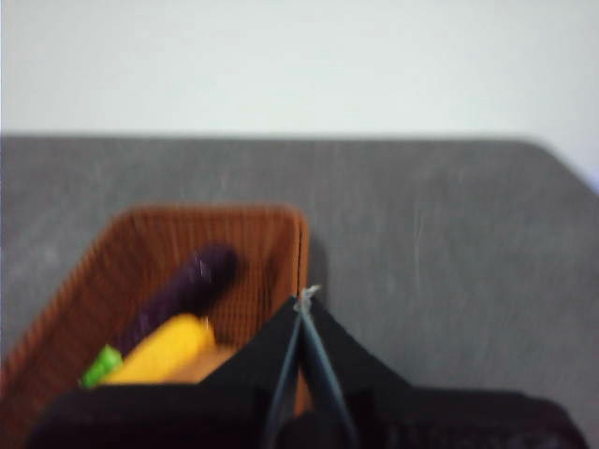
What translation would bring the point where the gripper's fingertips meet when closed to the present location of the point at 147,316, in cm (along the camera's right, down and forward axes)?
(-12.5, 4.7, 19.8)

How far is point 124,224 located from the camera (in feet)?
1.35

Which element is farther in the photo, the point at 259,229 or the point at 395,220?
the point at 395,220

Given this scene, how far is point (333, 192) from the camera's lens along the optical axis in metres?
0.59

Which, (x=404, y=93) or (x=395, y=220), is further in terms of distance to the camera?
(x=404, y=93)

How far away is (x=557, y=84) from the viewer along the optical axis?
69.1 cm

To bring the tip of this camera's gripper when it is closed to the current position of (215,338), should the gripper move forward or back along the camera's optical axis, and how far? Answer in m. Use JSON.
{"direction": "forward", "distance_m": 0.236}

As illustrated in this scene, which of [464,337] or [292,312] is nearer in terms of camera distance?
[292,312]

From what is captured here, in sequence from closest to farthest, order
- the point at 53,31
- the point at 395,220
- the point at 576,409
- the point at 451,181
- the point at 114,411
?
the point at 114,411
the point at 576,409
the point at 395,220
the point at 451,181
the point at 53,31

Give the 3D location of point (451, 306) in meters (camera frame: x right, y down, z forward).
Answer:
(0.139, 0.080, 0.407)

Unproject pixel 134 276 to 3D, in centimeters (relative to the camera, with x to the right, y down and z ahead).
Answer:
(-16.7, 5.2, 41.0)

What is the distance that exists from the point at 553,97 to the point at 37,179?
2.693 ft

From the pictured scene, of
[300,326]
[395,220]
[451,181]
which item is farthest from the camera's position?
[451,181]

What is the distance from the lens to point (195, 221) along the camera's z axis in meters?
0.43

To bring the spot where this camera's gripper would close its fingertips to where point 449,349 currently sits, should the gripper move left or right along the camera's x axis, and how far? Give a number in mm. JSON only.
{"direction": "right", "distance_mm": 123}

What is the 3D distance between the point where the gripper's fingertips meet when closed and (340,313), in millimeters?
273

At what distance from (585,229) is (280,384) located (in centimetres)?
55.1

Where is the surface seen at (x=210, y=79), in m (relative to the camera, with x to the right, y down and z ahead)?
(-0.160, -0.239, 0.700)

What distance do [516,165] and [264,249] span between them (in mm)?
450

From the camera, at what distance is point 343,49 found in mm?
666

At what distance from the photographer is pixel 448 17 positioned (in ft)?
2.09

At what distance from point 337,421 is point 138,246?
15.16 inches

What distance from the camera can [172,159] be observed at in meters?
0.68

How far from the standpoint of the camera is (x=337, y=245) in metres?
0.49

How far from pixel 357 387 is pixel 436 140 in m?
0.73

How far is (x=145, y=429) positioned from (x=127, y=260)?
384 millimetres

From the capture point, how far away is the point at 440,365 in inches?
13.81
